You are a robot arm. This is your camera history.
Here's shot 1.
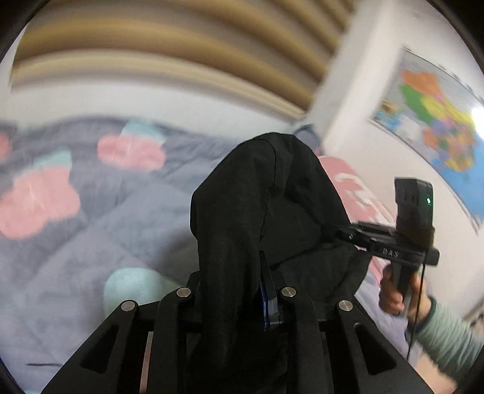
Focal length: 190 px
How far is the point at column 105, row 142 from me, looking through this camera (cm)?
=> 43 cm
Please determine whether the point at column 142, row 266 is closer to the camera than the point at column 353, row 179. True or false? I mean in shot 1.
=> true
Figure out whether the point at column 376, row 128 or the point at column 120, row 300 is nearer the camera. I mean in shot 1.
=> the point at column 120, row 300
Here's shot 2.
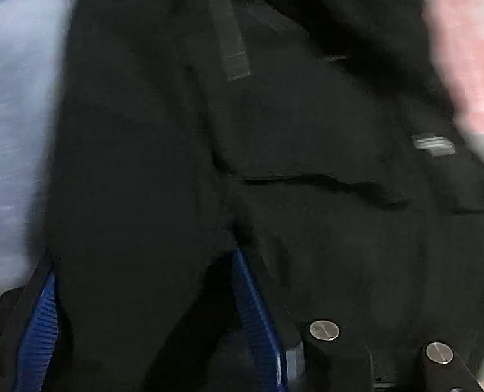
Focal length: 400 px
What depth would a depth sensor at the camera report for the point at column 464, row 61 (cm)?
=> 73 cm
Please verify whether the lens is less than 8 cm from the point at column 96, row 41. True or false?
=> false
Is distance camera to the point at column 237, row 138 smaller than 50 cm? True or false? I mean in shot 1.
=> false
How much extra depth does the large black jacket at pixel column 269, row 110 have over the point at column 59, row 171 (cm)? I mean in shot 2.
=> 8 cm
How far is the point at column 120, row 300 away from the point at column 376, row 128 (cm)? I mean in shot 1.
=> 122 cm
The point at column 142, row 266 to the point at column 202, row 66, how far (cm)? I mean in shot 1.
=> 63 cm
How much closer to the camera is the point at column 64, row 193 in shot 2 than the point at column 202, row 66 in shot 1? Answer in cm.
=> 40 cm
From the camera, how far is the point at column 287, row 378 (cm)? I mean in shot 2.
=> 7 cm
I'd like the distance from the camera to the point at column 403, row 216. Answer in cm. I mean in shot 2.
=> 24 cm
